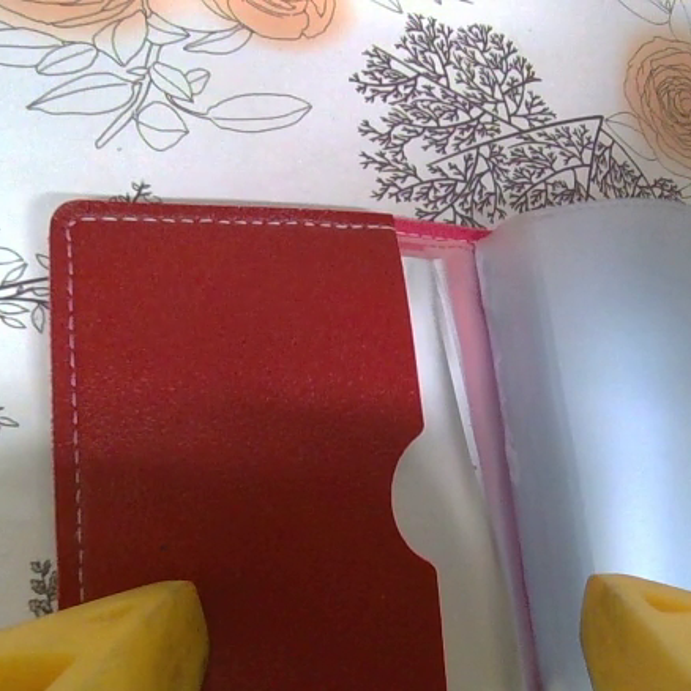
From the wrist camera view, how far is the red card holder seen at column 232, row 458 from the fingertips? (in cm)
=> 3.3 cm.
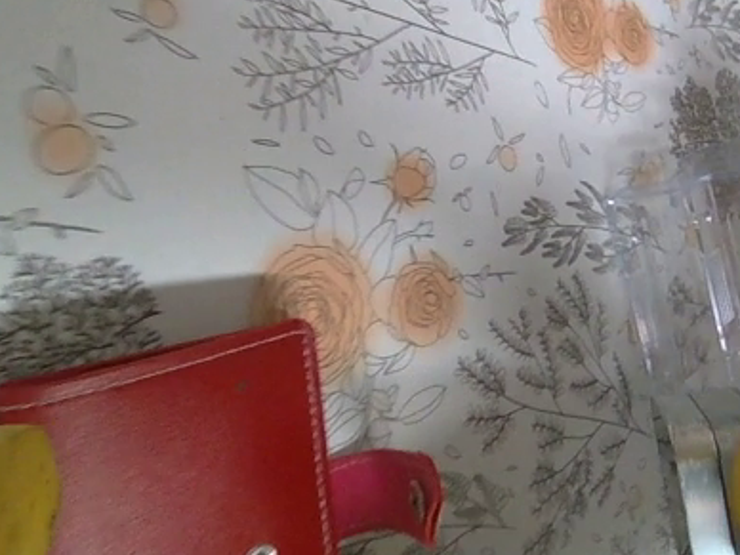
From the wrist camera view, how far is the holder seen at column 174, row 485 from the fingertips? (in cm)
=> 8.2 cm.
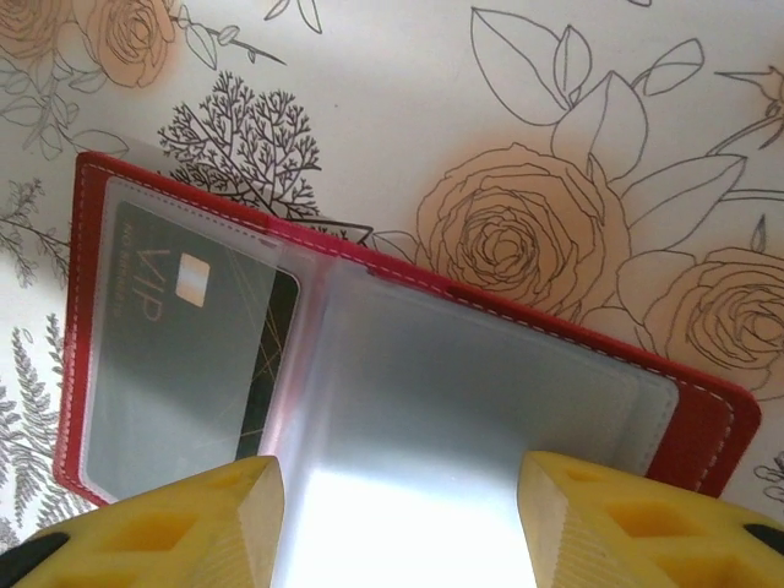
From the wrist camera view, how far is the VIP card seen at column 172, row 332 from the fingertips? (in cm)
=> 6.6 cm.
